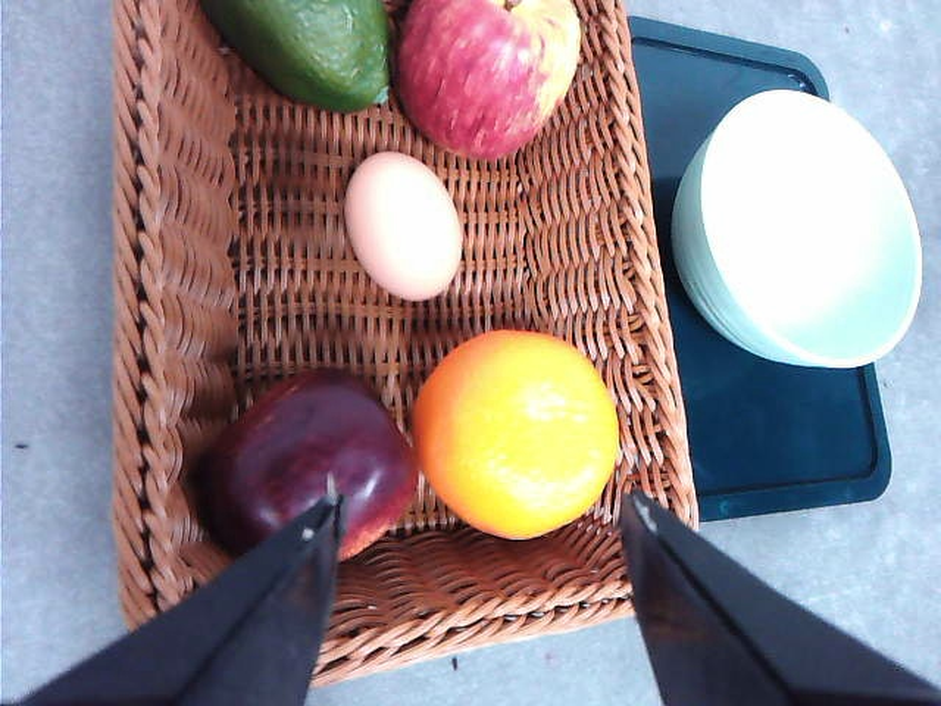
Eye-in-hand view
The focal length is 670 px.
- Jaw opening for the egg?
- 42 mm
- The egg: how long?
- 59 mm
- Which is the closer of the two, the basket or the egg?
- The basket
- What distance separates the basket at (x=160, y=264) from the egg at (x=405, y=225)?
- 85 mm
